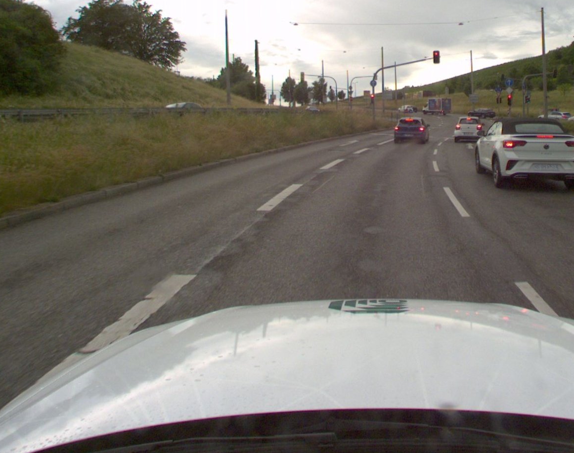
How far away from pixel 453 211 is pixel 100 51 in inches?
2140

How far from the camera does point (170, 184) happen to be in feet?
37.2

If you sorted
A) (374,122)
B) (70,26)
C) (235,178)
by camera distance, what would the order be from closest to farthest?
(235,178), (374,122), (70,26)

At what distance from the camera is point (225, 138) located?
55.1ft

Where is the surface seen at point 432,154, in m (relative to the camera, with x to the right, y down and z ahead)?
(5.61, -2.66, 17.79)

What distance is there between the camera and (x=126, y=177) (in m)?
11.0

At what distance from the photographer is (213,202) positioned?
899 cm

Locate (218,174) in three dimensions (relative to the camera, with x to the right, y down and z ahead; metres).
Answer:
(-1.72, -1.39, 12.95)

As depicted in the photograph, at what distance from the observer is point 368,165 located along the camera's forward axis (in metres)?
14.3

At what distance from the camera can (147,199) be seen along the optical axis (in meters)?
9.48

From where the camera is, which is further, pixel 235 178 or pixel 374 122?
pixel 374 122

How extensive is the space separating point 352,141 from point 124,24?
4989cm

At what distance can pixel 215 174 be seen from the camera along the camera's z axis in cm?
1319

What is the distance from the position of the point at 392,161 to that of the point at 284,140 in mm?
8762

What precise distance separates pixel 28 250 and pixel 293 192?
469 centimetres

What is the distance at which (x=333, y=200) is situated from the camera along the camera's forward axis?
8.74 meters

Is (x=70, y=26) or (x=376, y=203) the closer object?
(x=376, y=203)

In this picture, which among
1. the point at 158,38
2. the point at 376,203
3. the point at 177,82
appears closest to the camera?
the point at 376,203

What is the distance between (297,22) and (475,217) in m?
44.9

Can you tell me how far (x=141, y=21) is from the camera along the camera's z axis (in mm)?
64029

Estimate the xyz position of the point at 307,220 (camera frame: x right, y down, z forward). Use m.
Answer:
(0.34, -0.11, 7.34)

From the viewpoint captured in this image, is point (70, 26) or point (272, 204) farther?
point (70, 26)

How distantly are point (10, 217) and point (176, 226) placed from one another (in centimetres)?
233
